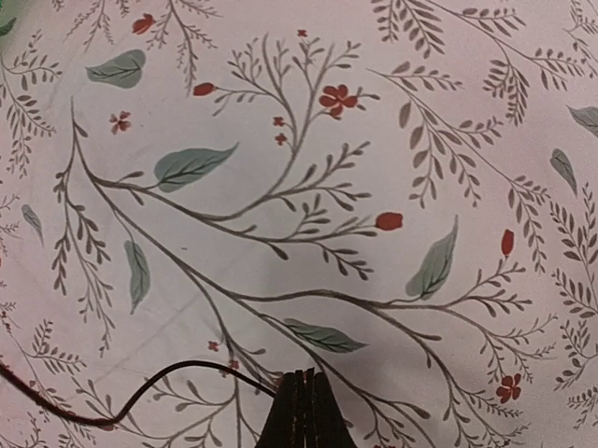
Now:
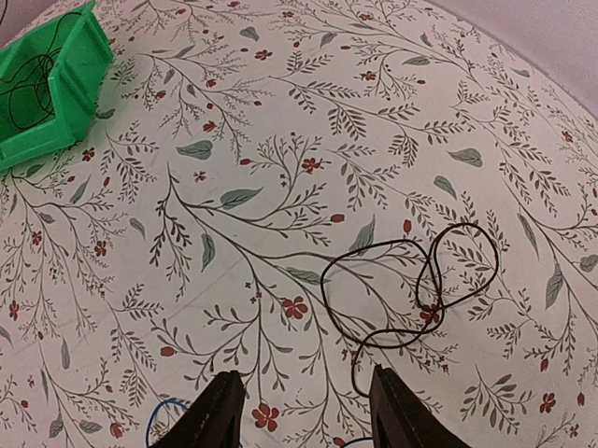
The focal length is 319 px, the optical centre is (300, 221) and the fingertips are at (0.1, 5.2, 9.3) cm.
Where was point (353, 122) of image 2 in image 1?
[420, 23]
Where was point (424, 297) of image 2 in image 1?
[509, 367]
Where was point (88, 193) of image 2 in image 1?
out of view
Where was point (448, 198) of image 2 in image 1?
[566, 192]
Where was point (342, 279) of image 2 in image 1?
[389, 343]
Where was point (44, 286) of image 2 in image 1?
out of view
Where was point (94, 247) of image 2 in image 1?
out of view
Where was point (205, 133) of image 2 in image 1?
[135, 36]
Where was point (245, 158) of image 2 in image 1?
[204, 81]
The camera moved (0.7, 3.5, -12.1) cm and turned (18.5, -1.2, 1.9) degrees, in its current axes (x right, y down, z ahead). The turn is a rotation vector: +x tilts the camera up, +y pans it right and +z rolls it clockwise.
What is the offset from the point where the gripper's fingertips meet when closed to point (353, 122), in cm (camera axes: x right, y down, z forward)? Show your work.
Same point in image 1: (420, 23)
Lens distortion: too large to triangulate
Depth by eye ≈ 25.3 cm
Right of the camera ≈ 4.4 cm
Down from the camera ≈ -8.2 cm
Offset = (right, down, depth) − fingertips = (4.4, -8.2, 25.3) − (0.1, 5.2, 9.3) = (4.3, -13.4, 16.0) cm
Between the fingers? no
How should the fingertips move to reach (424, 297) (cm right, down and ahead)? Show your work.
Same point in image 1: (509, 367)
Lens distortion: too large to triangulate
Depth by eye ≈ 19.9 cm
Right of the camera ≈ 8.3 cm
Down from the camera ≈ 5.1 cm
Offset = (right, down, depth) − fingertips = (8.3, 5.1, 19.9) − (0.1, 5.2, 9.3) = (8.2, -0.1, 10.6) cm
Between the fingers? no
